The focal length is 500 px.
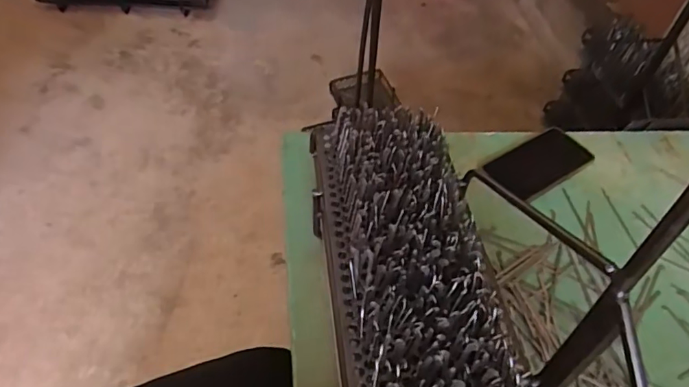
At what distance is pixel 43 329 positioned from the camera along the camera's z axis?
112.7 cm

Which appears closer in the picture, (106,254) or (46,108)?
(106,254)

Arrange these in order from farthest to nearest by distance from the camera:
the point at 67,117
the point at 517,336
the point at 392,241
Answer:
the point at 67,117 > the point at 517,336 > the point at 392,241

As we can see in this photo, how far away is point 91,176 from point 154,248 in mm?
300

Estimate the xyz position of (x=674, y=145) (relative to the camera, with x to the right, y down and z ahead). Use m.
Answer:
(0.508, -0.074, 0.774)

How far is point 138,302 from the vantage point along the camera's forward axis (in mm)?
1167

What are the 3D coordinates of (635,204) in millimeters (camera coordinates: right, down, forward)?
(384, 15, 663)

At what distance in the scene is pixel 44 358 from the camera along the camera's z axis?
3.585ft

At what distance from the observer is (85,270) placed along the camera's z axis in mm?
1214

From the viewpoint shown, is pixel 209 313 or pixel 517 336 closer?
pixel 517 336

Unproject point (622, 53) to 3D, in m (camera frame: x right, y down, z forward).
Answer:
(0.794, -0.400, 1.437)

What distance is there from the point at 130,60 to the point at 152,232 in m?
0.853

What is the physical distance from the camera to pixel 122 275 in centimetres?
120.7

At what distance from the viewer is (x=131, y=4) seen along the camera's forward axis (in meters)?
2.004

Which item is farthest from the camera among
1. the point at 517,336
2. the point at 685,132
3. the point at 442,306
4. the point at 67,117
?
the point at 67,117

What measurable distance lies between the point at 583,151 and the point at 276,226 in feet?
2.681

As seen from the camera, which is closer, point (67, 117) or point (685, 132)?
point (685, 132)

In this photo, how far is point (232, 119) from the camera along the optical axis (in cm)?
161.1

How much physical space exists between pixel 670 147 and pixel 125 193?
49.07 inches

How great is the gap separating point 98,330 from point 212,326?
25.0 centimetres

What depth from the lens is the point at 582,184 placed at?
67.5cm

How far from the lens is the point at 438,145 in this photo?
1.636 feet

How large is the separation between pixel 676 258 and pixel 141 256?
1121mm
